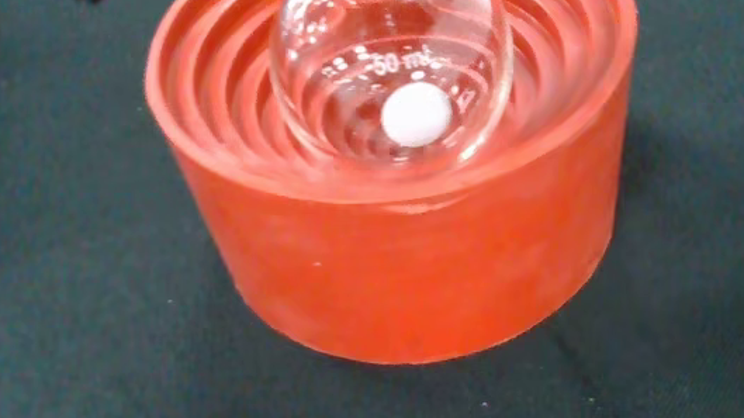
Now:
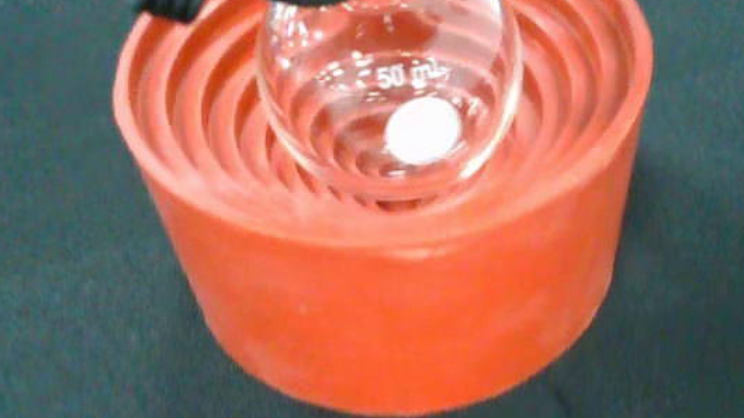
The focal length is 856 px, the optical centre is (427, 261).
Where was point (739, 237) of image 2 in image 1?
[733, 193]
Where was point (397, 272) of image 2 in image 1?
[398, 221]
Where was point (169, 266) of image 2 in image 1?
[201, 238]
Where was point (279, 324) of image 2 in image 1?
[297, 277]
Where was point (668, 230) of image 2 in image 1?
[666, 189]
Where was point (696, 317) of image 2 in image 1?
[691, 267]
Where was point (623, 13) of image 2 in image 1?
out of view
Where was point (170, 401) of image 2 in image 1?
[204, 356]
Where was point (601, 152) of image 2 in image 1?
[584, 107]
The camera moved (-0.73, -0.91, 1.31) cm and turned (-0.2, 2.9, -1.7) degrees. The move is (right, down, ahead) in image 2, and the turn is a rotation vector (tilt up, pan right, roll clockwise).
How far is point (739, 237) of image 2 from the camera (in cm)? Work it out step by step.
Match in image 1: (733, 193)
Lens distortion: small
Corrected for the turn = (733, 193) rotated by (0.2, -2.9, 1.7) degrees = (687, 199)
Parallax in x = 687 - 739 = -52 px
Pixels from centre = 687 - 427 = 260 px
Depth = (focal length × move right - pixels from centre × move ahead) / parallax = (856 × (-0.73) - 260 × 1.31) / (-52) = (-624.88 - 340.6) / (-52) = -965.48 / (-52) = 18.6 cm
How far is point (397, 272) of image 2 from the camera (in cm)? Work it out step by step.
Match in image 1: (398, 221)
Lens distortion: small
Corrected for the turn = (398, 221) rotated by (0.2, -2.9, 1.7) degrees = (356, 216)
Parallax in y = 216 - 272 = -56 px
Pixels from centre = 216 - 261 = -45 px
Depth = (focal length × move down - pixels from centre × move ahead) / parallax = (856 × (-0.91) - (-45) × 1.31) / (-56) = (-778.96 - (-58.95)) / (-56) = -720.01 / (-56) = 12.9 cm
